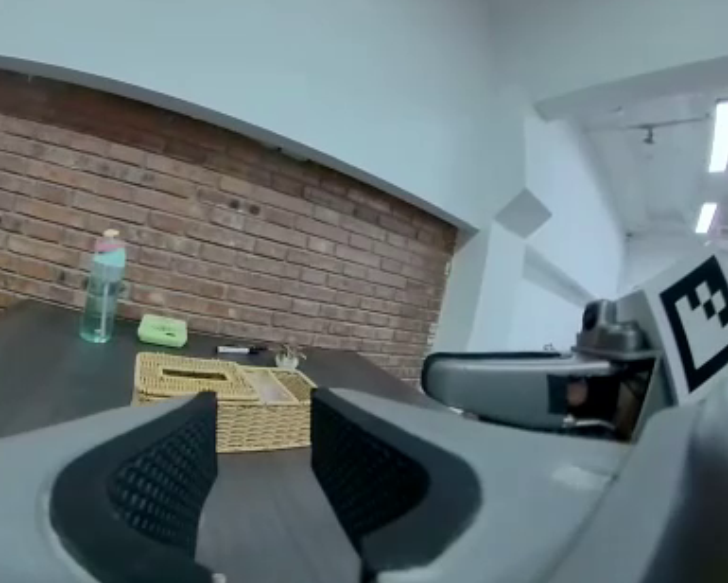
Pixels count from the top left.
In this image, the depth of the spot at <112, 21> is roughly three hundred sixty-six millimetres.
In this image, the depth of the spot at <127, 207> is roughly six hundred twenty-three millimetres.
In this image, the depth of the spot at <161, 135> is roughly six hundred forty millimetres.
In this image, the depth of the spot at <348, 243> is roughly one thousand one hundred thirty-seven millimetres.
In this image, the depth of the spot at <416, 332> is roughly one thousand four hundred seventy-eight millimetres.
